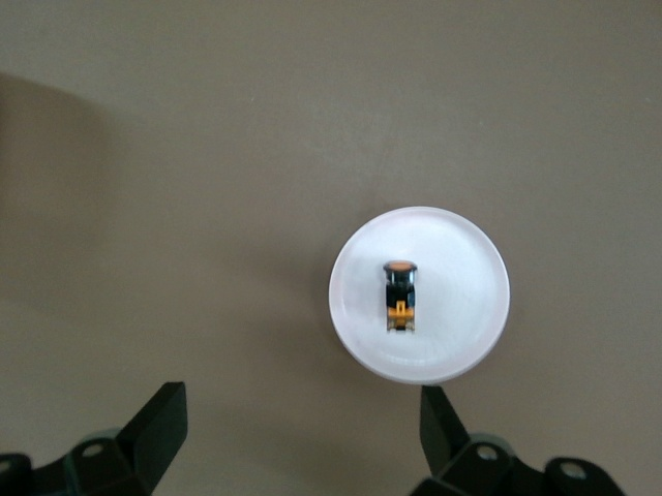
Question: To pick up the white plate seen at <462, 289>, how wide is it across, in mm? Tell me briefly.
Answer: In reality, the white plate seen at <462, 289> is 185 mm wide.

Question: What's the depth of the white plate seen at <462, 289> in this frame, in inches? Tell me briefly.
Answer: The z-distance from the camera to the white plate seen at <462, 289> is 16.6 in.

